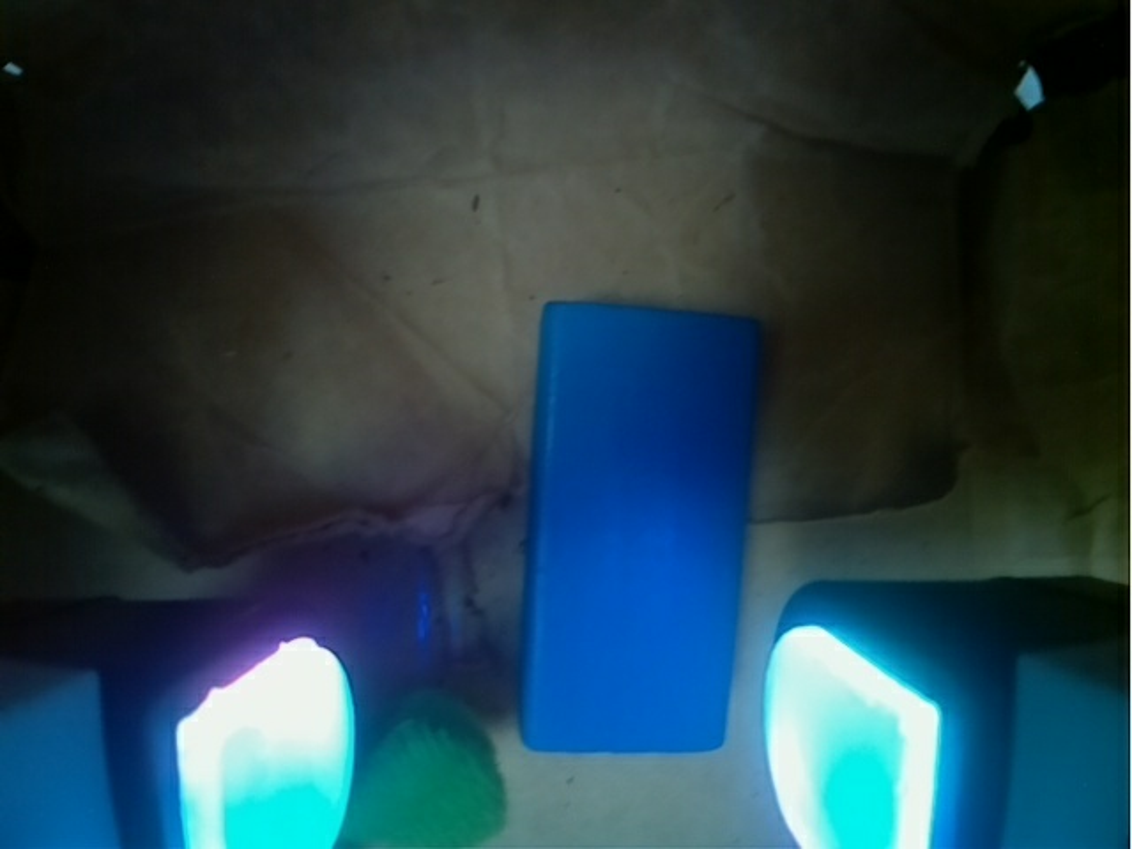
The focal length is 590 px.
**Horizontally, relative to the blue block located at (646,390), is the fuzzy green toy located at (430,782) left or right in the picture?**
left

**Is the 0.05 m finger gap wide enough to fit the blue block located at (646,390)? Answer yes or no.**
yes

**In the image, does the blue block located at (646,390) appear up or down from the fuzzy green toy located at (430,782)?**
up

